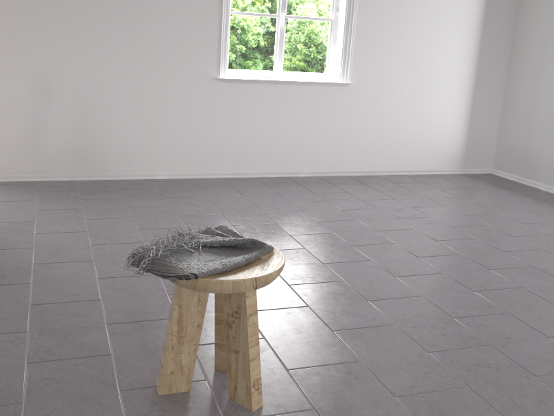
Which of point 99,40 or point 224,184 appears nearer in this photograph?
point 99,40

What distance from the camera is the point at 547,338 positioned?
269 centimetres

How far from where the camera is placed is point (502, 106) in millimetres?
6109

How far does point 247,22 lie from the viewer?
5217mm

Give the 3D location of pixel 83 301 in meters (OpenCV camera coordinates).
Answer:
(-0.87, 0.42, 2.70)

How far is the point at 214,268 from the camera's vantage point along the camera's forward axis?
1.86 meters

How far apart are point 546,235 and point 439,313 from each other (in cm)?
178

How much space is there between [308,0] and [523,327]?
3.59 m

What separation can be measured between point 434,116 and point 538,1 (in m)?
1.37

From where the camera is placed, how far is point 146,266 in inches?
75.2

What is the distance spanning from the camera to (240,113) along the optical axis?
17.1 ft

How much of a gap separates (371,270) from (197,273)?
5.65ft

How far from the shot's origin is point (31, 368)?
7.05 ft

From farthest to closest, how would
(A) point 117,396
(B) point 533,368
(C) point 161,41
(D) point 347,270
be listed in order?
(C) point 161,41, (D) point 347,270, (B) point 533,368, (A) point 117,396

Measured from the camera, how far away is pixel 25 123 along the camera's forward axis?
461 centimetres

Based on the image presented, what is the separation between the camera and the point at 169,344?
201 cm

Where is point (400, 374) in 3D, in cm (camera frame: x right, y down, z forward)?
(46, 62, 230)

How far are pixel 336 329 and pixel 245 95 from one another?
118 inches

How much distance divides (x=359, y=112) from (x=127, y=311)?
3.53m

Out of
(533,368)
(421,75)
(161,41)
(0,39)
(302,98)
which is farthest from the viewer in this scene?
(421,75)

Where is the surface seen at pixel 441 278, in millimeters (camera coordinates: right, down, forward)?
(875, 374, 3299)

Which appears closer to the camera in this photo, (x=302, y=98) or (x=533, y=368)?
(x=533, y=368)

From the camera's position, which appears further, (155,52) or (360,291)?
(155,52)
